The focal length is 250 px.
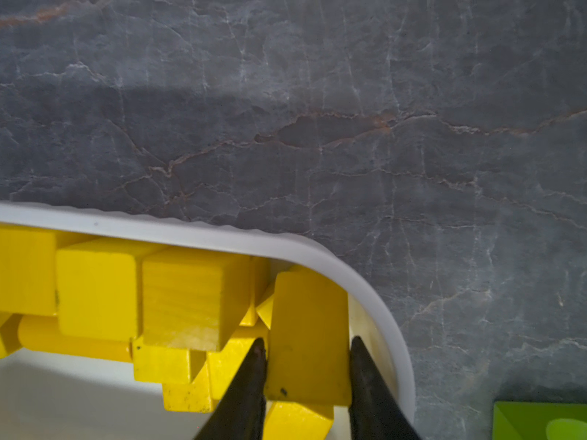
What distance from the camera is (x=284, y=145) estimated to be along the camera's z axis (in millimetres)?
137

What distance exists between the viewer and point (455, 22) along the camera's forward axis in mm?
120

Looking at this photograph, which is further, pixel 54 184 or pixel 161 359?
pixel 54 184

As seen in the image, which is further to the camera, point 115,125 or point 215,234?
point 115,125

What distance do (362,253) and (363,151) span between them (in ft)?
0.174

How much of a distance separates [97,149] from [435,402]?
0.243 meters

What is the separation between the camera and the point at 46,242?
8.9cm

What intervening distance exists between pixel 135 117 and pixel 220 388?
143 millimetres

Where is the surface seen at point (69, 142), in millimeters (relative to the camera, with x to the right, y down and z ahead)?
(-133, -43, 150)

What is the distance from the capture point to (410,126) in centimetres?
12.9

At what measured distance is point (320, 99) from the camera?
0.132 metres

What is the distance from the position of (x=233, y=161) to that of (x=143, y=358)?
0.103 m

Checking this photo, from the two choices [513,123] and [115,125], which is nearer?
[513,123]

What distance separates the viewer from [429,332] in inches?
5.54

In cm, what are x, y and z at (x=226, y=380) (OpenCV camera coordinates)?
(-3.1, 7.0, 12.0)

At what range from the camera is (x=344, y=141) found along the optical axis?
0.133 metres

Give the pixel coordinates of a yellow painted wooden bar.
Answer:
[307, 304]

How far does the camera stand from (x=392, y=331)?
0.075 meters
